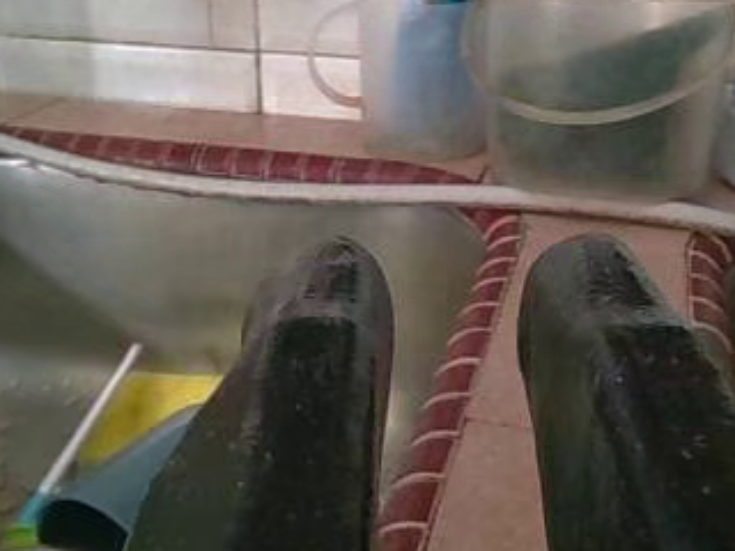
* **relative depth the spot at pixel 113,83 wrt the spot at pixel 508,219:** 17 centimetres
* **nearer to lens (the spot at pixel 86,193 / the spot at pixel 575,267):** The spot at pixel 575,267
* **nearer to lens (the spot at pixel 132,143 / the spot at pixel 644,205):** The spot at pixel 644,205
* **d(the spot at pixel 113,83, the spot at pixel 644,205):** 34 centimetres
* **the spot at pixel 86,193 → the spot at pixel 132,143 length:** 4 centimetres
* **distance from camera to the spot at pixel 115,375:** 50 centimetres
